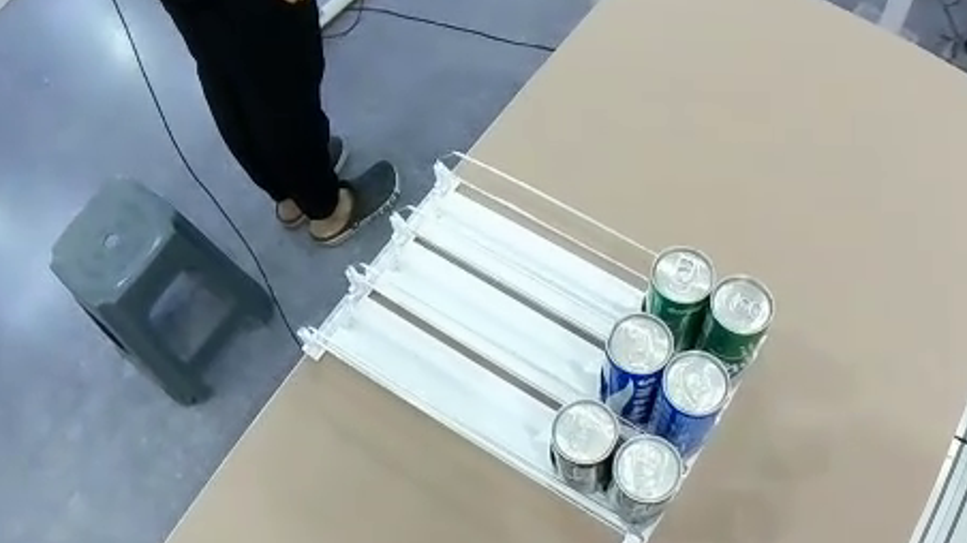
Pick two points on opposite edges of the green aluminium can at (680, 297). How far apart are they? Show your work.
Physical size ≈ 4.8 cm
Opposite edges: (649, 290), (707, 304)
Size in the image = sqrt((707 - 649)^2 + (304 - 290)^2) = 60 px
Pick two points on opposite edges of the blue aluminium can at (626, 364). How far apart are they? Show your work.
Physical size ≈ 4.2 cm
Opposite edges: (606, 357), (659, 375)
Size in the image = sqrt((659 - 606)^2 + (375 - 357)^2) = 56 px
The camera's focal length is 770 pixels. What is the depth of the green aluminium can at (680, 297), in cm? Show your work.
Depth = focal length * physical size / size in the image = 770 * 4.8 / 60 = 61.6 cm
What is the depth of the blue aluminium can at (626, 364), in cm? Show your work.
Depth = focal length * physical size / size in the image = 770 * 4.2 / 56 = 57.8 cm
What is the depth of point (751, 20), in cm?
88.5
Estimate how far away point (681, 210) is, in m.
0.78
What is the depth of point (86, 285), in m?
1.39
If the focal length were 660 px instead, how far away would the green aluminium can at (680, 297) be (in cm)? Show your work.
Depth = focal length * physical size / size in the image = 660 * 4.8 / 60 = 52.8 cm
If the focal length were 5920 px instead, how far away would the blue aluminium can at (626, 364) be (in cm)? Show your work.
Depth = focal length * physical size / size in the image = 5920 * 4.2 / 56 = 444.0 cm
